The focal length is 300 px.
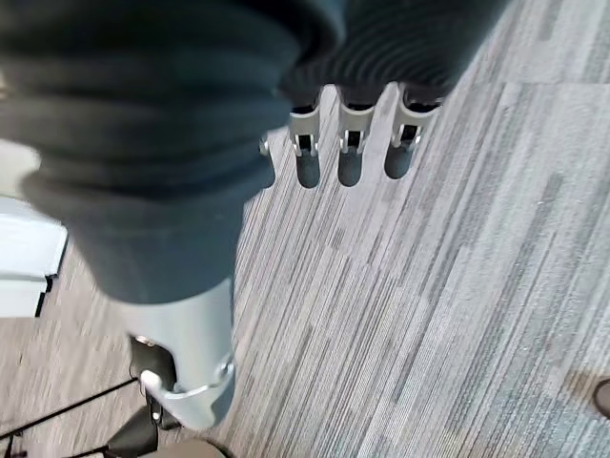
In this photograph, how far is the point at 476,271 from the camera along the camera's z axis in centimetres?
59.6

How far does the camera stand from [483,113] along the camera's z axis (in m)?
0.622

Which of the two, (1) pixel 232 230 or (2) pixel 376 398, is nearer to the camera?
(1) pixel 232 230

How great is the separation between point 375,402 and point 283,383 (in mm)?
271

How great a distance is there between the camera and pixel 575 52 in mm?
537

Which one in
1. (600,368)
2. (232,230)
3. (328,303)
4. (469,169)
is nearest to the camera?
(232,230)

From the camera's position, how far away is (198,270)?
2.34 inches

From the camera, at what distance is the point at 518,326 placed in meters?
0.543

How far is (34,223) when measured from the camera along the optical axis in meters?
2.126

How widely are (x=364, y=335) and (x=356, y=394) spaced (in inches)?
5.44

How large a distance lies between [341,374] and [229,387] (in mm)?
733

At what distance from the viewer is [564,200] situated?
1.721 ft

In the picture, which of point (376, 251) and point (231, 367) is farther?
point (376, 251)

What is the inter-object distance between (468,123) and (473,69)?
12.2cm

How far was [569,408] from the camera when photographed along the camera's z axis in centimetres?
48.4

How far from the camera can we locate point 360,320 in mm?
733

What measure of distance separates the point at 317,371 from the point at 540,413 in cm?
45.2

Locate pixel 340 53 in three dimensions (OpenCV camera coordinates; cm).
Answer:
(1.1, -4.4, 6.9)

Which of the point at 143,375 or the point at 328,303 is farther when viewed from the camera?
the point at 328,303

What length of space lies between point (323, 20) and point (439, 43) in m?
0.033

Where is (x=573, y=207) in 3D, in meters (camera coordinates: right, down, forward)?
(0.484, -0.062, 0.516)

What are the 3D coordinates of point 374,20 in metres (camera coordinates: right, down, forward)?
(0.017, -0.045, 0.061)

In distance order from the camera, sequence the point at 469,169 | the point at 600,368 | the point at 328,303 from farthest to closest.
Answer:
the point at 328,303
the point at 469,169
the point at 600,368
